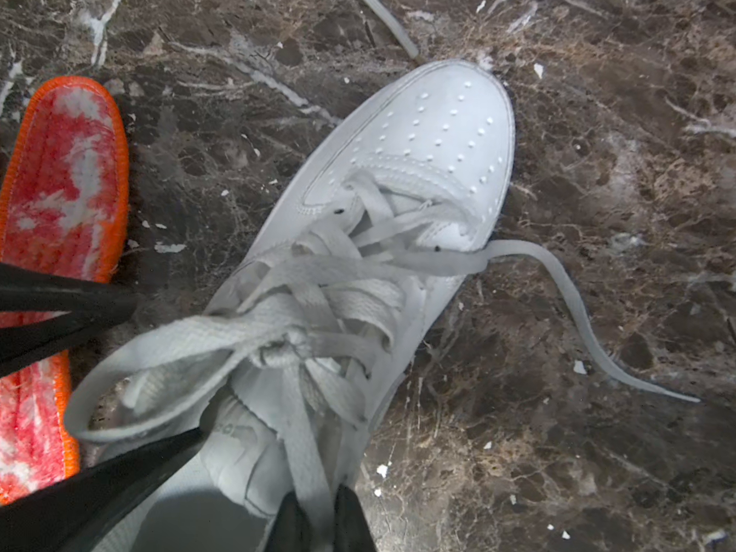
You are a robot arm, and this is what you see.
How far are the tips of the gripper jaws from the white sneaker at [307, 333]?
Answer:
4.2 centimetres
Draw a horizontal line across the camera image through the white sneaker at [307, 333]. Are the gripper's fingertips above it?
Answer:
no
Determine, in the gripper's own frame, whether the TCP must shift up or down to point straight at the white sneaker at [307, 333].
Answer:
up
